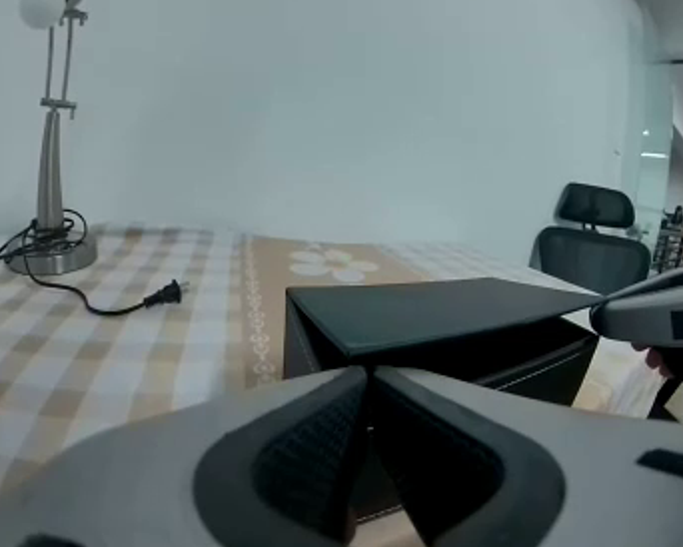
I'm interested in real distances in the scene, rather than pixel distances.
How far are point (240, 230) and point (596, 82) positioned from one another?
5.371 feet

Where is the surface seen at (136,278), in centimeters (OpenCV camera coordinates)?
(-30.4, 1.6, 40.9)

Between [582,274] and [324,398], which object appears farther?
[582,274]

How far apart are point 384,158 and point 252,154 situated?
1.084 ft

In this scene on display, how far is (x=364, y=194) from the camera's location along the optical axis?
2.443 feet

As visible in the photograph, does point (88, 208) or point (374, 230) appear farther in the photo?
point (374, 230)

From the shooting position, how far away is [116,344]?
0.874 ft

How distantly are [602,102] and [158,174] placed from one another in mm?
1803

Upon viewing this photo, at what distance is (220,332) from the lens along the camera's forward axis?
32.3 cm

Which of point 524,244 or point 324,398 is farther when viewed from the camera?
point 524,244

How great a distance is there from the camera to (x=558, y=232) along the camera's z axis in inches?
41.29

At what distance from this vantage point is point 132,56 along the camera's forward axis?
461 mm

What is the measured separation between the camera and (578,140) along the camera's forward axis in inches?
39.18

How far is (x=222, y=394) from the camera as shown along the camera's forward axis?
0.237 meters

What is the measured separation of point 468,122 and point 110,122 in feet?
3.041

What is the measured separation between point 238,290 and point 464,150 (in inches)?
29.41

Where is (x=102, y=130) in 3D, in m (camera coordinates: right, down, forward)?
(-0.509, -0.277, 0.498)

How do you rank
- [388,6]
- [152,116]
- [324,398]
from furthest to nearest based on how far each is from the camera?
[388,6]
[152,116]
[324,398]

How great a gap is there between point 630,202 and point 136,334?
64.00 inches

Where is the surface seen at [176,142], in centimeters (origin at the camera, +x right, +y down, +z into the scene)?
(-35.6, -26.6, 56.1)

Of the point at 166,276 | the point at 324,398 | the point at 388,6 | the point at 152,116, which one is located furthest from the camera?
the point at 388,6

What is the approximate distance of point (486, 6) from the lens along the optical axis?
0.658 meters

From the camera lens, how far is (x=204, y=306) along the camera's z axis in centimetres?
37.0
